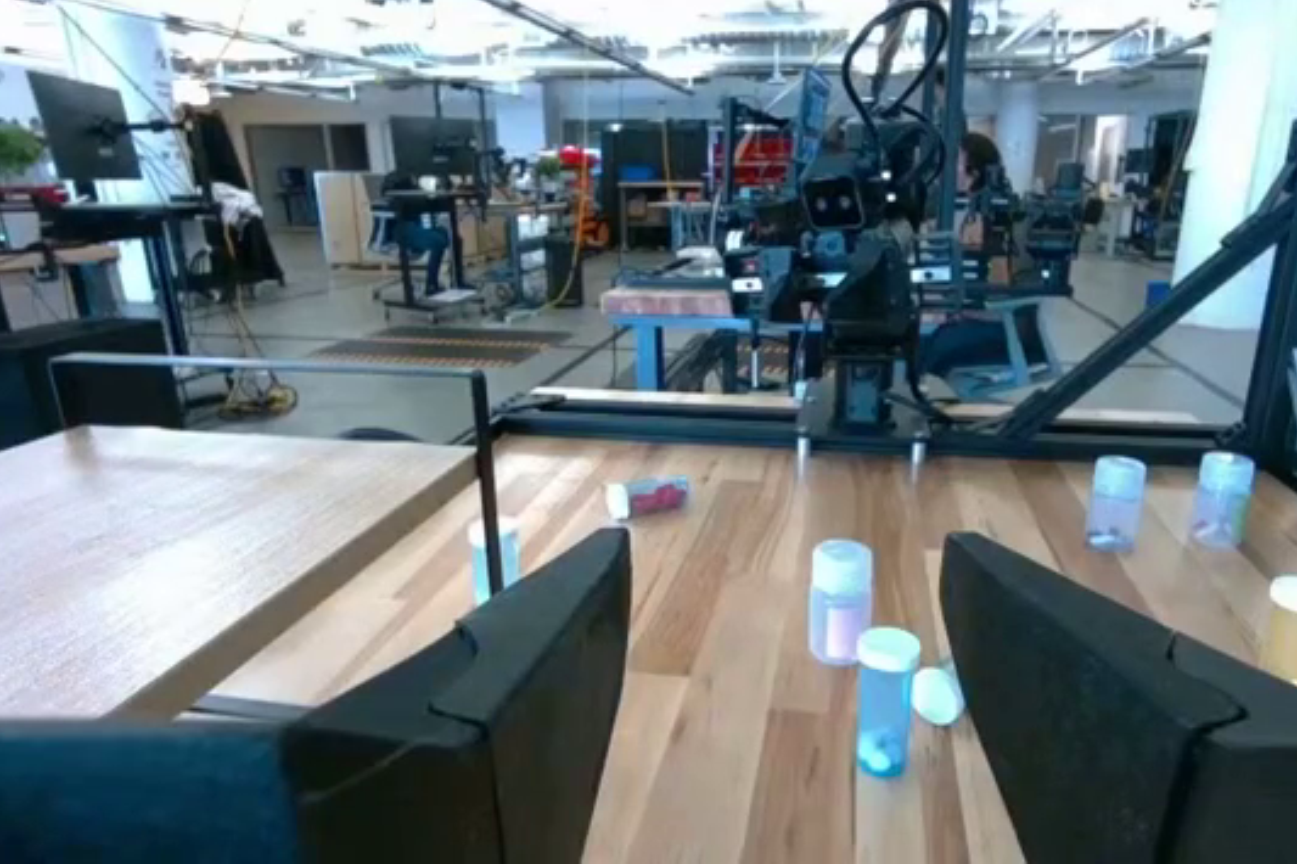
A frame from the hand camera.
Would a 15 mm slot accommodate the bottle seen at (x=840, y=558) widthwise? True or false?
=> False.
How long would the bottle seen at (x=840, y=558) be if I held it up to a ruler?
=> 67 mm.
